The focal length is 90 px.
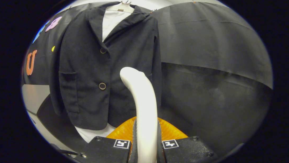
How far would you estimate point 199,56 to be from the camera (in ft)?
1.140

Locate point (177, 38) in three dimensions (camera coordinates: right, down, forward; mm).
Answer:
(201, -307, 436)

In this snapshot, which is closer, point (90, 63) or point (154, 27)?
point (90, 63)

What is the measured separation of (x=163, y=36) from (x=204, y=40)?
0.299m

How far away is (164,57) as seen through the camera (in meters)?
0.521

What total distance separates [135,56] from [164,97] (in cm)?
40.8

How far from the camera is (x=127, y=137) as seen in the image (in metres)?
0.075

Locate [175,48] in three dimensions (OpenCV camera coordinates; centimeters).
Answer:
(18.8, -23.2, 45.2)

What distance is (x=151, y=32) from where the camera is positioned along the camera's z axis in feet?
0.894

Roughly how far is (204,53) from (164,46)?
10.93 inches

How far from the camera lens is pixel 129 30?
0.231 metres

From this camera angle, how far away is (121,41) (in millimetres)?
228

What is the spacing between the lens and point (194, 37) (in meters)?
0.346

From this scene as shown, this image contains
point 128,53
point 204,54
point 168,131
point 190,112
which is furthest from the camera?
point 190,112

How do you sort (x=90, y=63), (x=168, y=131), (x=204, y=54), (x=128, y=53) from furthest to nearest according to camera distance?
1. (x=204, y=54)
2. (x=128, y=53)
3. (x=90, y=63)
4. (x=168, y=131)

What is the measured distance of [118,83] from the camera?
0.781ft

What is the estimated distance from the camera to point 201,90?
364 millimetres

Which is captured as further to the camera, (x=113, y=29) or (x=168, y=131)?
(x=113, y=29)

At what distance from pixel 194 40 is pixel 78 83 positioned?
551mm

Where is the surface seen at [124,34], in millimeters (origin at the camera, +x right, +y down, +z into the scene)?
(-65, -173, 229)

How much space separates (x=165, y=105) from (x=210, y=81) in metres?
0.351

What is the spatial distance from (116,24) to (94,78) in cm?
20.6

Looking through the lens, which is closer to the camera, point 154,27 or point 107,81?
point 107,81
